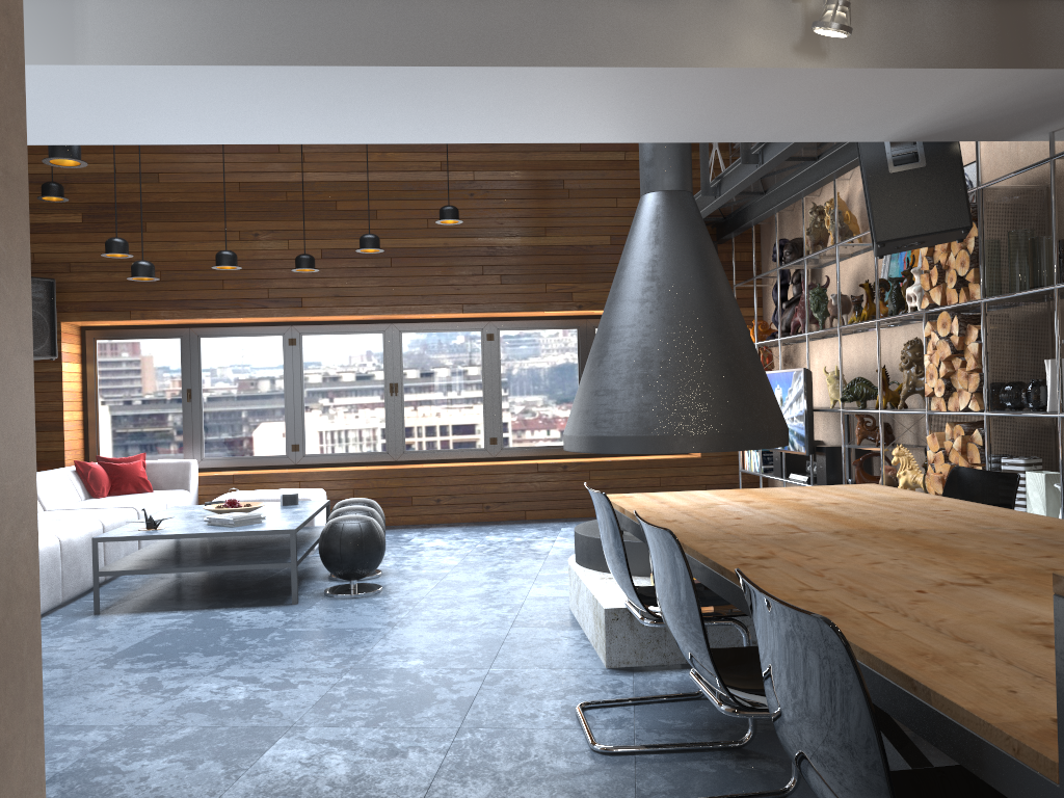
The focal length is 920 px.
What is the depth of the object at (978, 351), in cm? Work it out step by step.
Edge pixels: (966, 346), (1008, 354)
Real size ≈ 22.1 cm
Size in the image = √((1008 - 966)² + (354 - 346)²) = 43 px
Depth = focal length × real size / size in the image = 920 × 22.1 / 43 = 472.8 cm
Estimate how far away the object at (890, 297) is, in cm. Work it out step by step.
Edge pixels: (891, 277), (891, 315)
Real size ≈ 24.3 cm
Size in the image = 315 - 277 = 38 px
Depth = focal length × real size / size in the image = 920 × 24.3 / 38 = 588.3 cm
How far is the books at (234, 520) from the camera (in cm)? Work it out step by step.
Edge pixels: (205, 522), (264, 519)
Real size ≈ 35.7 cm
Size in the image = √((264 - 205)² + (522 - 519)²) = 59 px
Depth = focal length × real size / size in the image = 920 × 35.7 / 59 = 556.7 cm
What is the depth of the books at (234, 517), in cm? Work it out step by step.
Edge pixels: (206, 521), (263, 516)
Real size ≈ 34.9 cm
Size in the image = √((263 - 206)² + (521 - 516)²) = 57 px
Depth = focal length × real size / size in the image = 920 × 34.9 / 57 = 563.3 cm
